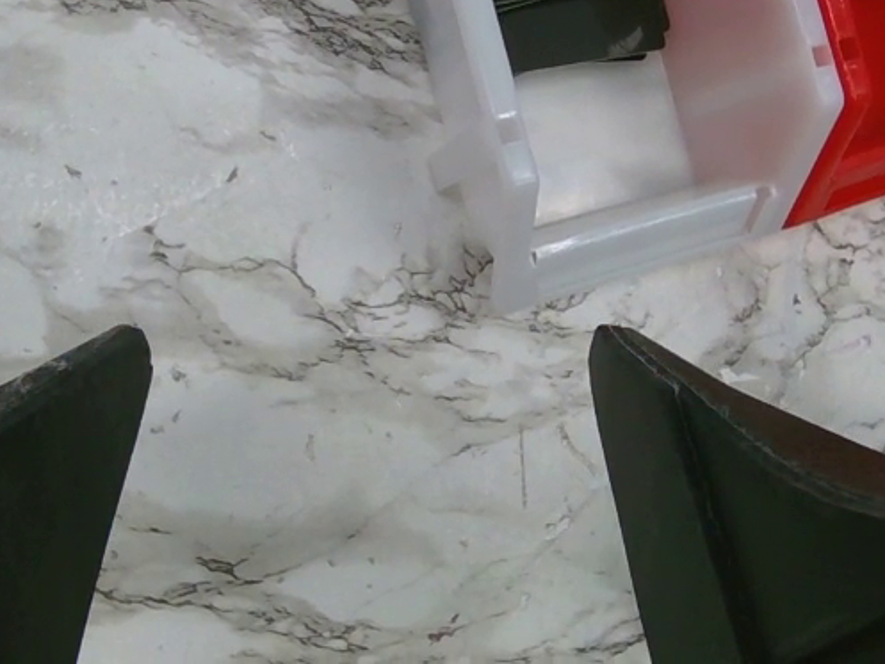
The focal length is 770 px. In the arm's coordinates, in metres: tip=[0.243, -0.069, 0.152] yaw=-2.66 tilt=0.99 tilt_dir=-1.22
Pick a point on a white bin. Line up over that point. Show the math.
White bin: at (625, 164)
Going straight down, the gripper lands at: (310, 337)
Offset right in the picture ≈ 0.127 m
Offset up in the picture ≈ 0.070 m
Picture right, in the arm's axes = (cos(yaw), sin(yaw)) = (cos(-2.66), sin(-2.66)) = (-0.886, -0.463)
Picture up, in the arm's axes = (-sin(yaw), cos(yaw)) = (0.463, -0.886)
Move = offset right · picture right + offset up · picture up = 0.127 · (-0.886, -0.463) + 0.070 · (0.463, -0.886) = (-0.080, -0.121) m
Goal = tip + move = (0.243, -0.069) + (-0.080, -0.121) = (0.163, -0.190) m
Distance to move = √((-0.080)² + (-0.121)²) = 0.145 m
Lined up before the move (within 0.02 m)? 0.145 ≥ 0.02, so no
